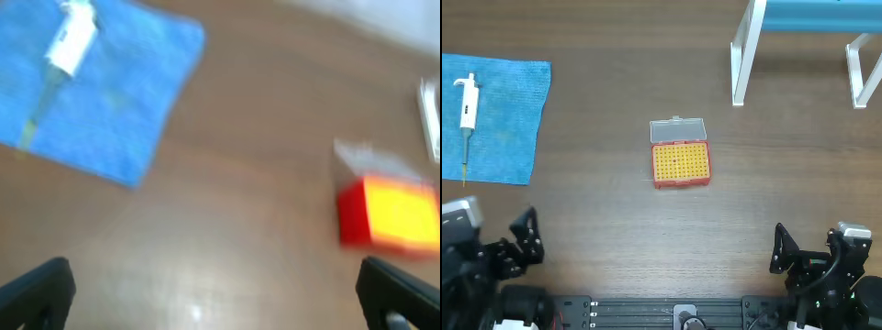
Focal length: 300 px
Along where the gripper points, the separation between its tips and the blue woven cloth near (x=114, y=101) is 32.6 centimetres.
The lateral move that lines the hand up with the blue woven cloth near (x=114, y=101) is 15.0 centimetres left.
